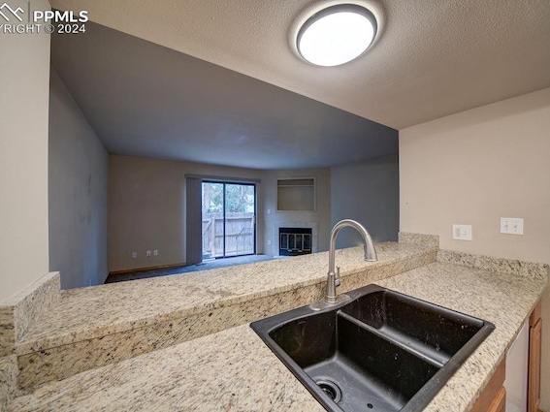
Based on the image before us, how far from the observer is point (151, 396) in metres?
0.54

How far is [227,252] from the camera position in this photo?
20.0ft

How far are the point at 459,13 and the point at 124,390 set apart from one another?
1.66 metres

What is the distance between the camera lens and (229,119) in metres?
2.68

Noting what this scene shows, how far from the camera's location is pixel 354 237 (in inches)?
214

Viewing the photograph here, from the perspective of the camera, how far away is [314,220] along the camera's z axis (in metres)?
6.22

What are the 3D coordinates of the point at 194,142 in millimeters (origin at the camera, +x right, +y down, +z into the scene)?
(-1319, -1053, 3623)

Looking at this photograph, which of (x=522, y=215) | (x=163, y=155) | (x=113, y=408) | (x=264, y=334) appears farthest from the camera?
(x=163, y=155)

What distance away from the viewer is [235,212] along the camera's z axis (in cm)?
626

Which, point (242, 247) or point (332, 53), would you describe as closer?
point (332, 53)

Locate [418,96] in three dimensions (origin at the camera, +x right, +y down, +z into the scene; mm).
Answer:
(982, -748, 1482)

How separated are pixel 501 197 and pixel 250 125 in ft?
8.42

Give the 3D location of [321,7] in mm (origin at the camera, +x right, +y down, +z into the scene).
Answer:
(178, -753, 827)

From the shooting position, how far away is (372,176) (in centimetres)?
502

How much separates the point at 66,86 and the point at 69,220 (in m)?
1.27

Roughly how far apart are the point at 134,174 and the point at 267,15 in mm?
5043

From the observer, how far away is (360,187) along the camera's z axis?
5275mm

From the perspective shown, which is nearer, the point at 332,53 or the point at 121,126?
the point at 332,53

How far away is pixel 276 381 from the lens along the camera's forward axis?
59 centimetres

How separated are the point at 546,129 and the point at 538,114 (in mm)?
109

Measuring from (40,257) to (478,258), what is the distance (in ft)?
8.20

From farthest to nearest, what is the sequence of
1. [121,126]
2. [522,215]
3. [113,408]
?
1. [121,126]
2. [522,215]
3. [113,408]

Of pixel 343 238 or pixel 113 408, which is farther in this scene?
pixel 343 238
